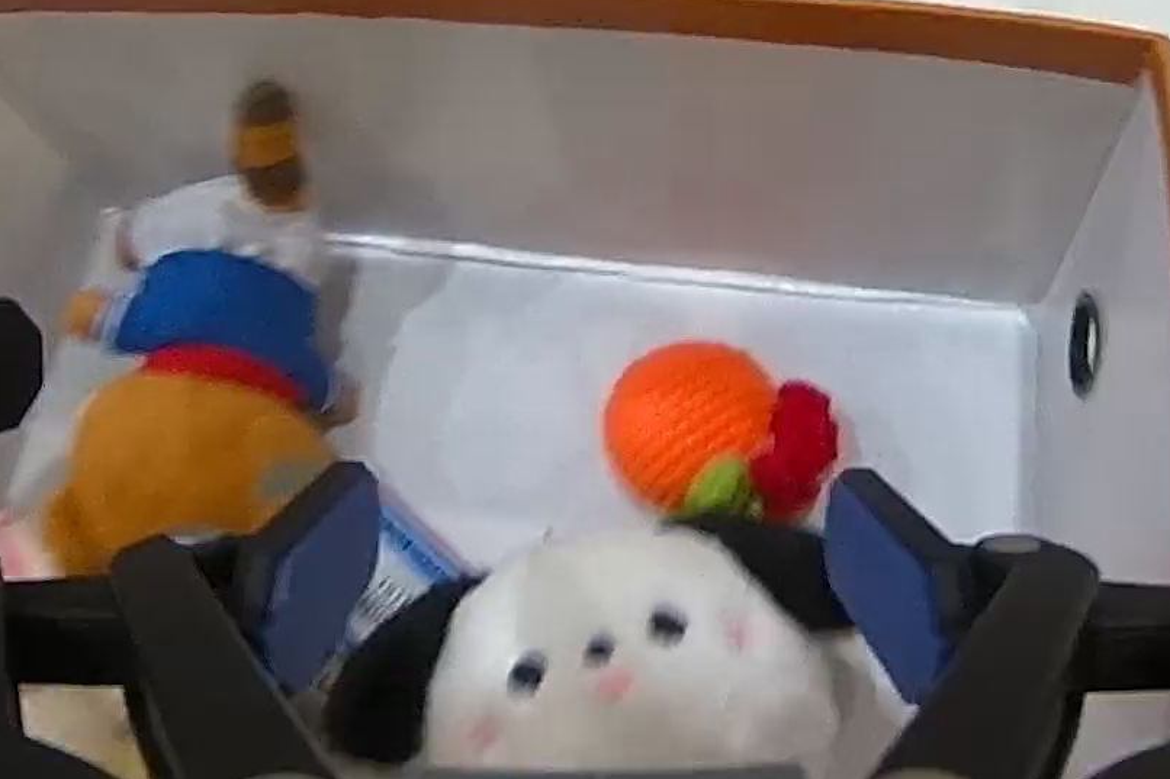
Determine the physical width of the orange knitted fruit. around 4.0 cm
Let me know the depth of the orange knitted fruit. around 24.1 cm
